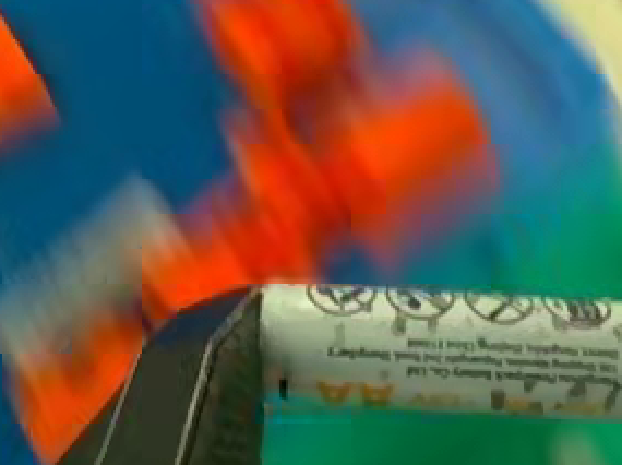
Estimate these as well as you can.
**Question:** Estimate depth: the white battery at <472, 350>.
**Answer:** 9.3 cm

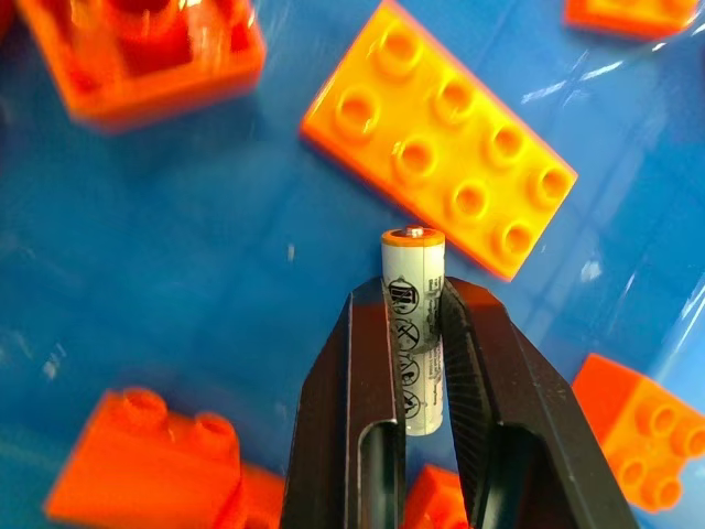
**Question:** Estimate depth: the white battery at <412, 276>.
**Answer:** 9.1 cm

